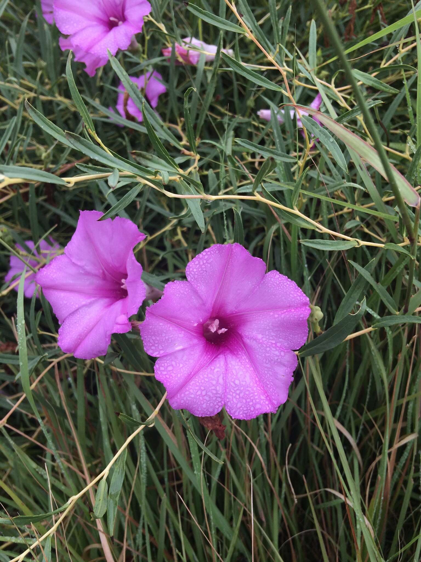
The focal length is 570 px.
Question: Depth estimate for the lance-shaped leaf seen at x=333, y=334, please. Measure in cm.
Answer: 23.4

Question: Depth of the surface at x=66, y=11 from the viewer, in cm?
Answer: 29.7

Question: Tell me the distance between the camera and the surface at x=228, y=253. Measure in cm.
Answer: 23.1

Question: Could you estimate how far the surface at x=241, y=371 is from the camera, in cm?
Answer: 23.4

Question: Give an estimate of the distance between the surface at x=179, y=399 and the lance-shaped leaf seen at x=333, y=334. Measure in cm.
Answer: 6.8

